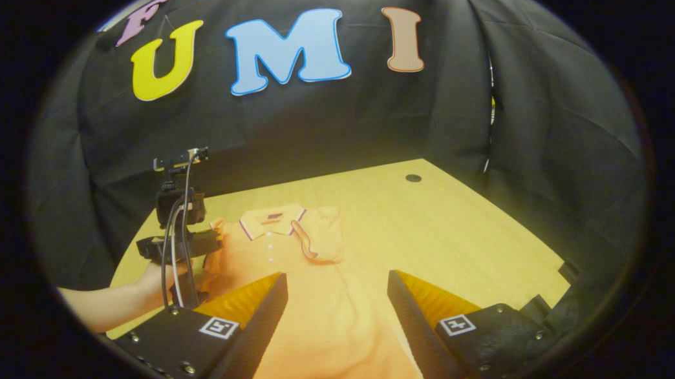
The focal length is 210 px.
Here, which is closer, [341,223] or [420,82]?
[341,223]

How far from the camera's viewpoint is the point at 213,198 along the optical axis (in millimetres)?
611

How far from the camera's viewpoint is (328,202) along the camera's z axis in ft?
1.836

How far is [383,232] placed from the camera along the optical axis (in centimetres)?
44.1

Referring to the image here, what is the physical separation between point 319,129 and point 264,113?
178mm

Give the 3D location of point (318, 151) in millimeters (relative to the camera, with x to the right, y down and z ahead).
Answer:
(-61, -139, 650)

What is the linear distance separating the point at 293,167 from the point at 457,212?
516 mm

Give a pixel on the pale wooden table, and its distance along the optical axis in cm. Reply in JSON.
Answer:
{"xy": [478, 243], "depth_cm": 36.8}

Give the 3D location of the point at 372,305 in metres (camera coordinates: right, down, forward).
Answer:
(0.056, 0.212, 0.281)

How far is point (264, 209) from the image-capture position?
0.525 metres

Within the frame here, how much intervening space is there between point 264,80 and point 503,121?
83.3cm

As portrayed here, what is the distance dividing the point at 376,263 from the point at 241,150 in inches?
20.53

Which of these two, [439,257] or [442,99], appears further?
[442,99]

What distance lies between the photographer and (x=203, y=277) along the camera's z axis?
1.019 feet

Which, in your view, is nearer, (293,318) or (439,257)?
(293,318)

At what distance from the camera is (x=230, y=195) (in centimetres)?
62.1

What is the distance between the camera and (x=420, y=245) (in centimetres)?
39.1

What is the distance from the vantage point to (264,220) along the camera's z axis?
48.1cm
